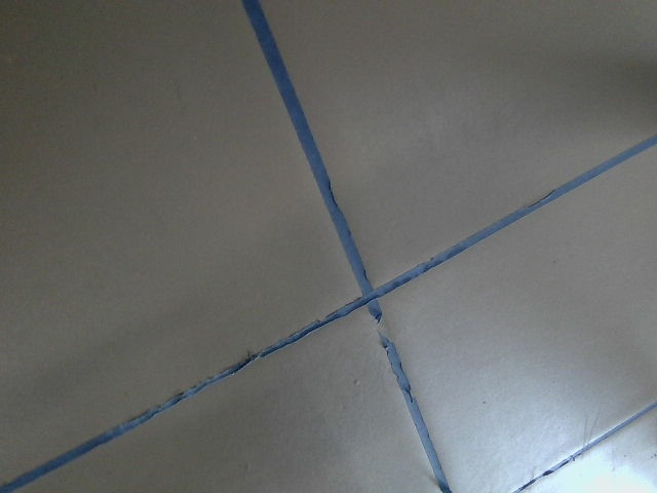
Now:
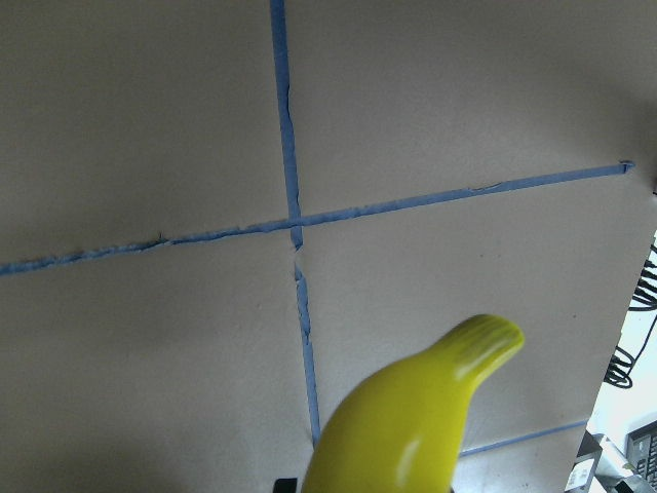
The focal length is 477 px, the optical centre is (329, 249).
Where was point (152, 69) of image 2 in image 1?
[202, 211]
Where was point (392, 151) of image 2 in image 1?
[443, 200]
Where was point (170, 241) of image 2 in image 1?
[260, 355]
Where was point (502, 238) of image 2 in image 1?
[570, 239]
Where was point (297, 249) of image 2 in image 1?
[378, 319]
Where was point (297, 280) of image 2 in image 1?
[385, 347]
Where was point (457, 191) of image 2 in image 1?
[515, 213]
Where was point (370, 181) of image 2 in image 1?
[429, 234]
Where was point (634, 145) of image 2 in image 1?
out of view
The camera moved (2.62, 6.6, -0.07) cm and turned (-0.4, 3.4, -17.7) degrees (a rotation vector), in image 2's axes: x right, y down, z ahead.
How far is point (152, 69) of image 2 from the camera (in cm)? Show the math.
In image 1: (202, 211)
Lens distortion: small
With the camera's turn undone = (202, 211) rotated by (0.4, -3.4, 17.7) degrees = (190, 165)
Parallax in y = 165 - 69 = 96 px
Pixels from centre = 165 - 249 = -84 px
Depth = (focal length * move down - pixels from centre * move ahead) / parallax = (477 * 6.6 - (-84) * (-0.07)) / 96 = (3148.2 - 5.88) / 96 = 3142.32 / 96 = 32.7 cm
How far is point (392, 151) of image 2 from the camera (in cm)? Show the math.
In image 1: (443, 200)
Lens distortion: small
With the camera's turn undone = (443, 200) rotated by (0.4, -3.4, 17.7) degrees = (424, 230)
Parallax in y = 230 - 151 = 79 px
Pixels from centre = 230 - 249 = -19 px
Depth = (focal length * move down - pixels from centre * move ahead) / parallax = (477 * 6.6 - (-19) * (-0.07)) / 79 = (3148.2 - 1.33) / 79 = 3146.87 / 79 = 39.8 cm
